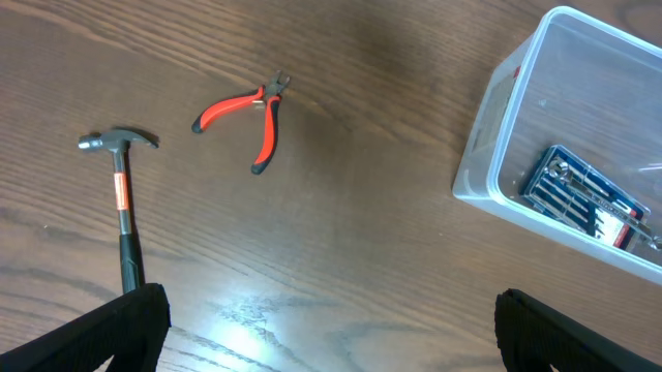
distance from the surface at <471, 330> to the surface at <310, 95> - 30.0 cm.
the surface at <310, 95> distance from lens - 35.8 cm.
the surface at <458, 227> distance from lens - 36.0 cm.
